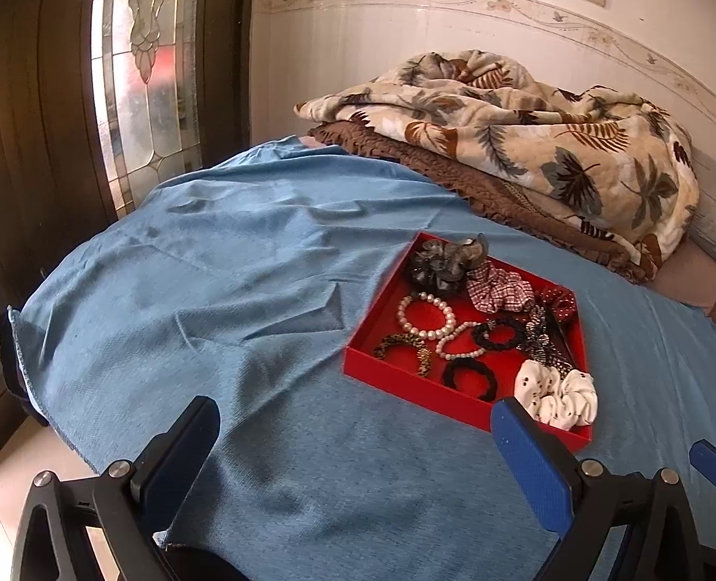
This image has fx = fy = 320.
From where the picture was taken, the surface at (223, 132) is about 97.8 centimeters away.
In this photo, of the surface at (230, 361) and the surface at (234, 168), the one closer to the camera is the surface at (230, 361).
Judging by eye, the surface at (488, 56) is 62.3 centimeters from the camera.
The camera sees the surface at (402, 160) at a depth of 66.4 centimeters.
